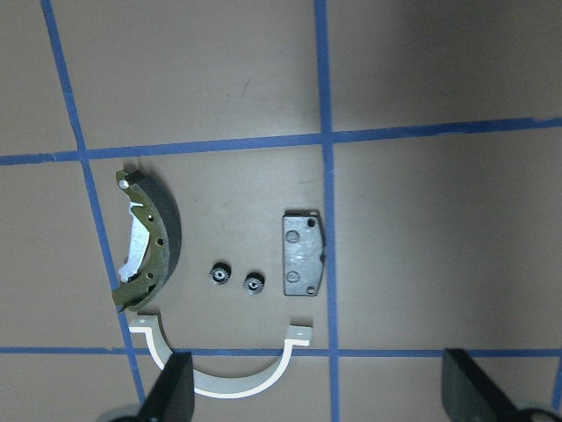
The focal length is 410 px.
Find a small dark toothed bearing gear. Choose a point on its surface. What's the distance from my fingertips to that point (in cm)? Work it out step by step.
Where the fingertips would meet: pixel (314, 358), depth ≈ 16.0 cm
Small dark toothed bearing gear: pixel (219, 272), depth ≈ 42.8 cm
Ahead = object depth - fingertip depth = 42.8 - 16.0 = 26.8 cm
Right of the fingertips ≈ -7.9 cm
Down from the fingertips ≈ 0.6 cm
Straight-line distance = sqrt(ahead^2 + right^2 + down^2) = sqrt(26.8^2 + (-7.9)^2 + 0.6^2) = 27.9 cm
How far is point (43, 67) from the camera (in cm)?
37.9
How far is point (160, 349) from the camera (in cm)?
45.9
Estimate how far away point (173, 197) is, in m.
0.410
